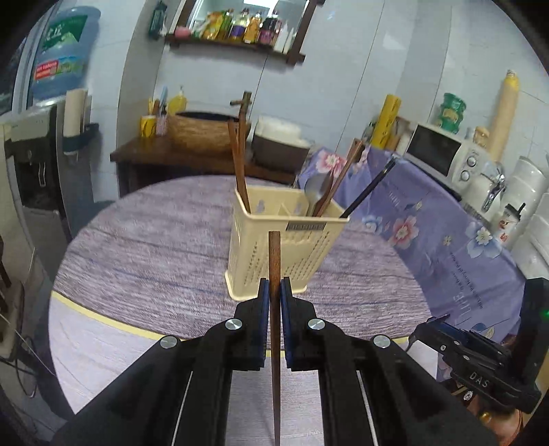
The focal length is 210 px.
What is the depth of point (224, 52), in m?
0.815
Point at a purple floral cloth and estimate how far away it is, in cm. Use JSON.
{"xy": [410, 212], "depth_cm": 77.1}
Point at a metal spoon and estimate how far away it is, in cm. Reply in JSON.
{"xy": [317, 185], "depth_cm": 29.3}
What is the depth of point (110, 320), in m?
0.203
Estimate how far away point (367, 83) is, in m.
1.018
